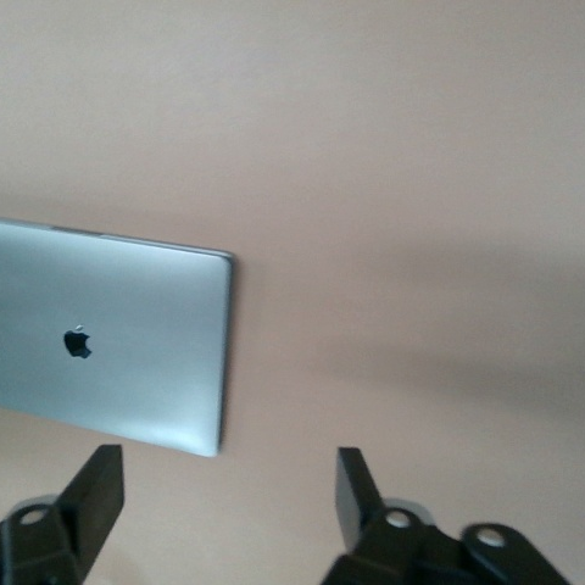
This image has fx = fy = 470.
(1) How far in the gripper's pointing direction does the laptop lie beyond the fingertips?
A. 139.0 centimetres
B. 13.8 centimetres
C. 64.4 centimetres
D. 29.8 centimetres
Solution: D. 29.8 centimetres
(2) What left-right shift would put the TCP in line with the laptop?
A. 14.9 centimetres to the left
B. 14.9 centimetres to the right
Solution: A. 14.9 centimetres to the left
